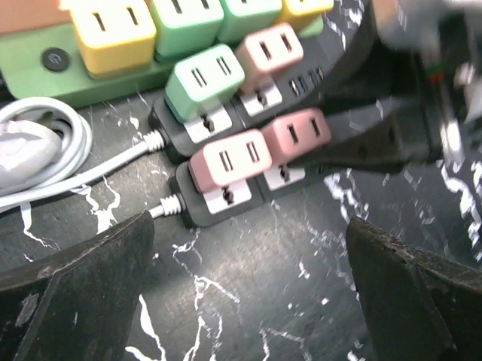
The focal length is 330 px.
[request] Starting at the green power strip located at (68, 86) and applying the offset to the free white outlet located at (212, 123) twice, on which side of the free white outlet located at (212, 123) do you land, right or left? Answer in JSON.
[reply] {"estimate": "right"}
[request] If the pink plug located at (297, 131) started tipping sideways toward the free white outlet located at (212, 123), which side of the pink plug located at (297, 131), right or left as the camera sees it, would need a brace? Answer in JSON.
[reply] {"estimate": "left"}
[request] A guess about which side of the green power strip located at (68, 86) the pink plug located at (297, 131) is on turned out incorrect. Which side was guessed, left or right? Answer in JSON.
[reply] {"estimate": "left"}
